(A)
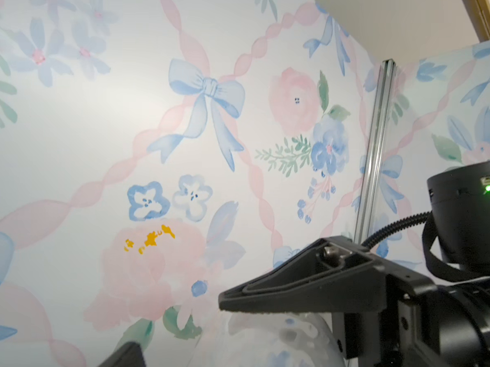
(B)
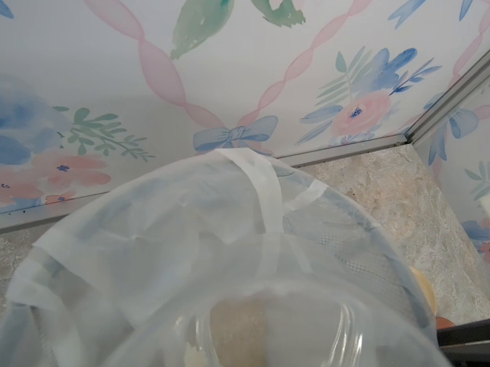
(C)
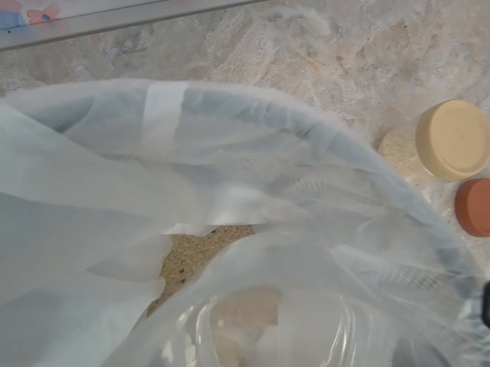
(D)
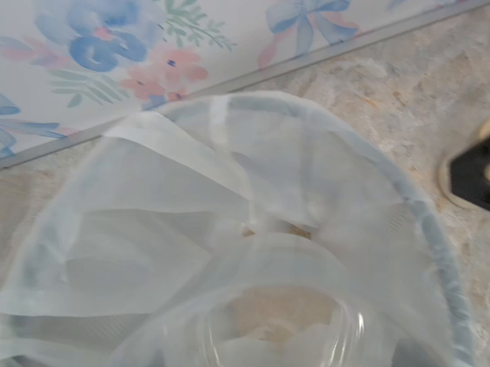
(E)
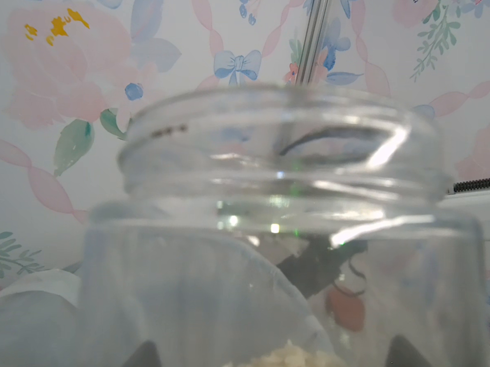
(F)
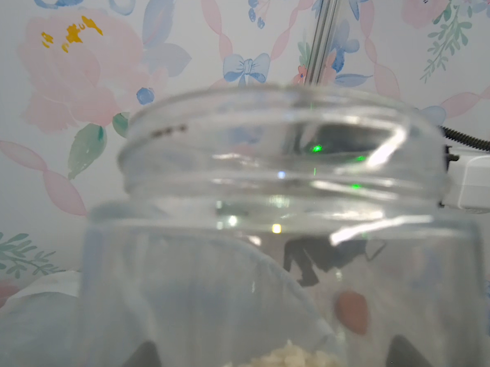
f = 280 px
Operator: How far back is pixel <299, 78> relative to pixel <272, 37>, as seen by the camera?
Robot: approx. 0.122 m
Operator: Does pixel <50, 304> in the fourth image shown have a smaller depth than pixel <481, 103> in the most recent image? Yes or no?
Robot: yes
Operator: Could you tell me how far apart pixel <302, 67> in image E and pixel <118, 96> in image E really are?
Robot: approx. 0.500 m
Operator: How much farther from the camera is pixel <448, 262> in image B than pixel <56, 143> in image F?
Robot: 0.068 m
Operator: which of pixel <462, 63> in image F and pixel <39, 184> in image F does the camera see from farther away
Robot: pixel <462, 63> in image F
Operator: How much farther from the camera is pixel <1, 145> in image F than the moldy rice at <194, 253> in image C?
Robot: 0.079 m
